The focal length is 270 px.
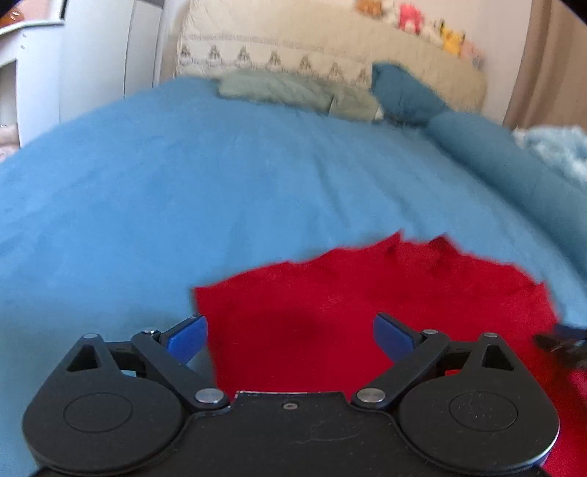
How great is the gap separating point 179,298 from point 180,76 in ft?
4.465

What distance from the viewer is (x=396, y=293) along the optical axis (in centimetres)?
21.1

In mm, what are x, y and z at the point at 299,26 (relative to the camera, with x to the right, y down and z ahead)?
(37, -1118, 977)

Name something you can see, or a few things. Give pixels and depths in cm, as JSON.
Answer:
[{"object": "red garment", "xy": [367, 293], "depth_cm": 20.4}, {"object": "blue bedsheet", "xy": [183, 205], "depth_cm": 25.2}]

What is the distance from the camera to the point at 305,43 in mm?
1025

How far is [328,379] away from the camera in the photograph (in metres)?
0.142

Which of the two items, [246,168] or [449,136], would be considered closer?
[246,168]

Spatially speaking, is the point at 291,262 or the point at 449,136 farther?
the point at 449,136

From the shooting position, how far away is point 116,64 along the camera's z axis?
72.4cm

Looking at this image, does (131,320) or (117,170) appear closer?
(131,320)

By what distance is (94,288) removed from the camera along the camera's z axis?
0.503 feet

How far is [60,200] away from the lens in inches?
8.32

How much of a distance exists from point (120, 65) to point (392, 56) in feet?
4.255

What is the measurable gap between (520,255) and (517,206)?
0.308 metres

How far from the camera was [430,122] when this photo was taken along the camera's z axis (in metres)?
0.917

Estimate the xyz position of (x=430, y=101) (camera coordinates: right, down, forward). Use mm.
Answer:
(668, -747, 1036)

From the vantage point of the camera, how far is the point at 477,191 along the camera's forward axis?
55.1 cm

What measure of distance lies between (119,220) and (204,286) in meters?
0.117
